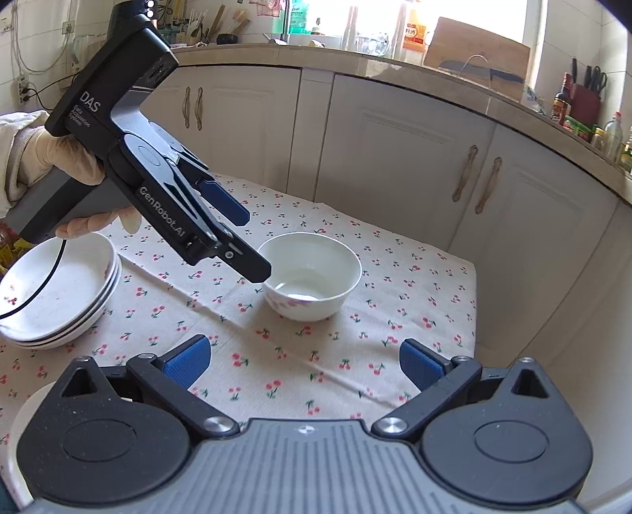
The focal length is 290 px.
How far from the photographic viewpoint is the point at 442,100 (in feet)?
1.626

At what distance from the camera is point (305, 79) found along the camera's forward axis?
601 mm

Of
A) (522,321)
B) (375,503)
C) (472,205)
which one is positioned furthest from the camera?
(522,321)

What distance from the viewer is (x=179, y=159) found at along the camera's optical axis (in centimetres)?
20.1

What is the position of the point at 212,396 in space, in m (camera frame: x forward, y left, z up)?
(0.222, 0.079, -0.104)

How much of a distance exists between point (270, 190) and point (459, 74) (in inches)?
30.05

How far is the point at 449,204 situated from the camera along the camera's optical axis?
2.027ft

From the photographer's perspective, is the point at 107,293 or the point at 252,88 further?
the point at 252,88

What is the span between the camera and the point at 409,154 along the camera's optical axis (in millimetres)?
601

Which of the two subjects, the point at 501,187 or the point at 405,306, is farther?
the point at 501,187

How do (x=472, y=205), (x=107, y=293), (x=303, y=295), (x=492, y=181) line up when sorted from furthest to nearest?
(x=472, y=205) > (x=492, y=181) > (x=303, y=295) > (x=107, y=293)

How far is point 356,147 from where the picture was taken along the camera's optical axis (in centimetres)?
64.8

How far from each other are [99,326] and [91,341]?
2.2 cm

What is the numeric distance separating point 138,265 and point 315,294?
228mm

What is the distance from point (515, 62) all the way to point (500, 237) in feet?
2.180

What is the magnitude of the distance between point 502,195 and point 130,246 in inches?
28.37

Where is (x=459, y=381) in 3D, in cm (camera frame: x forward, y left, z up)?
(7.2, -4.3, -3.1)

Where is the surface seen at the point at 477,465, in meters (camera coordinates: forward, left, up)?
(0.036, -0.030, -0.034)

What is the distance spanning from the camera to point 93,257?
30.6cm

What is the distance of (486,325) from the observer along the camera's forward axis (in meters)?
0.729

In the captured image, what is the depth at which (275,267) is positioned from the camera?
0.333 metres

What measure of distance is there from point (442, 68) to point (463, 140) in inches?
17.52
